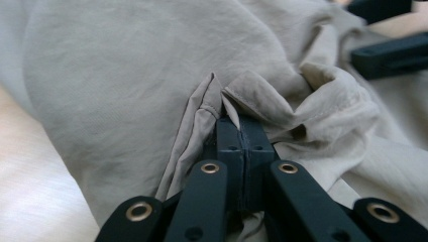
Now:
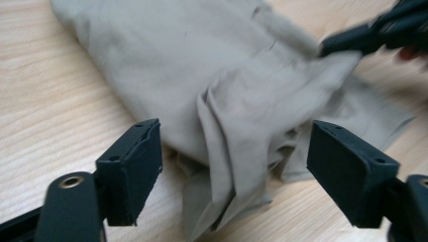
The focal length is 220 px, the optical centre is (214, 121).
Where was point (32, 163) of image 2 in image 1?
out of view
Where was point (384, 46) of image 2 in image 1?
moved
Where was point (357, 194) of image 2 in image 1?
on the gripper
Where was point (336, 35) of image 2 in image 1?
moved
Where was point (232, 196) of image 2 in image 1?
moved
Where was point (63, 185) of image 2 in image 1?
on the gripper
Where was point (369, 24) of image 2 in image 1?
moved
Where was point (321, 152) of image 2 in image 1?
on the gripper
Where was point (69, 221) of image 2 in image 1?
on the gripper
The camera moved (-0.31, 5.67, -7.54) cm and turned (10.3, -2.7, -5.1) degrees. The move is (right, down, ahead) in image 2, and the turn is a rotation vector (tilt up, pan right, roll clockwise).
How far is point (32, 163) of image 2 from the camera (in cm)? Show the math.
Same point in image 1: out of view, so can't triangulate
Depth ≈ 13.2 cm
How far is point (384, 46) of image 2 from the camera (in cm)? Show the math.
Same point in image 1: it moved, so can't triangulate
Depth ≈ 18.0 cm
